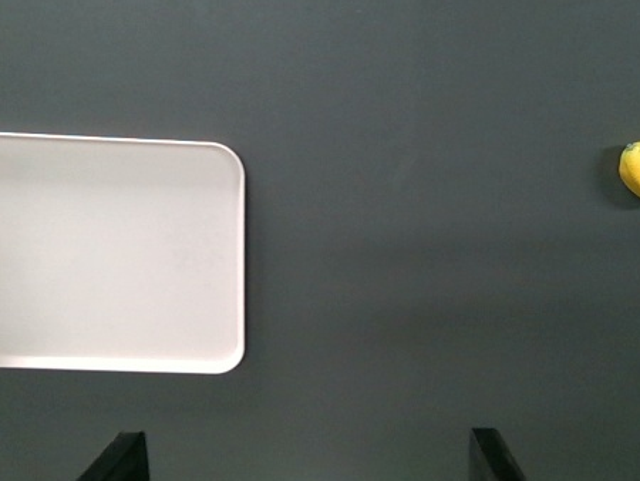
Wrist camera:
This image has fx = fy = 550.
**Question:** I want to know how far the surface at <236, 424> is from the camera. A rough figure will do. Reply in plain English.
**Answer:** The camera is separated from the surface at <236, 424> by 655 mm.

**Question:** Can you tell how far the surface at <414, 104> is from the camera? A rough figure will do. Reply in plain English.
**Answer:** The surface at <414, 104> is at a depth of 565 mm.

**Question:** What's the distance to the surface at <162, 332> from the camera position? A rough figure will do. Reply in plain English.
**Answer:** Seen from the camera, the surface at <162, 332> lies at a depth of 642 mm.

